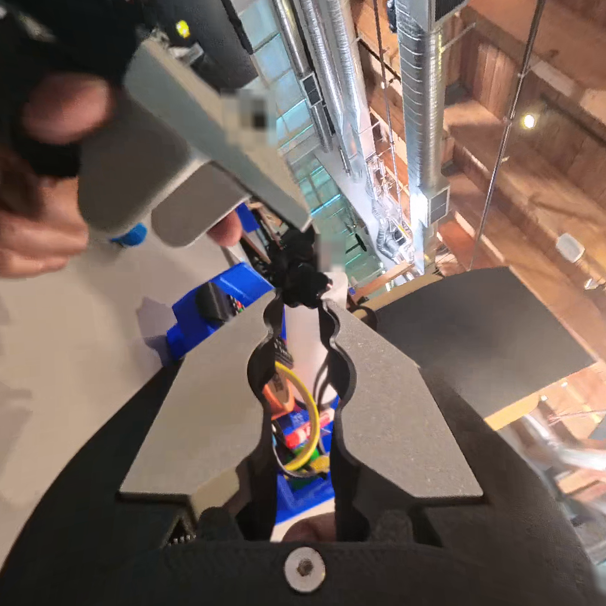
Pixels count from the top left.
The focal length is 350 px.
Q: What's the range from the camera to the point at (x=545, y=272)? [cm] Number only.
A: 431.2
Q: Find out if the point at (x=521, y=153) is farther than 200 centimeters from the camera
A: Yes
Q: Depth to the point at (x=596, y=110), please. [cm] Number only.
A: 237.1
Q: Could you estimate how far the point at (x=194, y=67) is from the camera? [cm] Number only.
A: 322.0
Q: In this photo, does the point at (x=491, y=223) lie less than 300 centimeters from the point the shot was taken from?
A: No
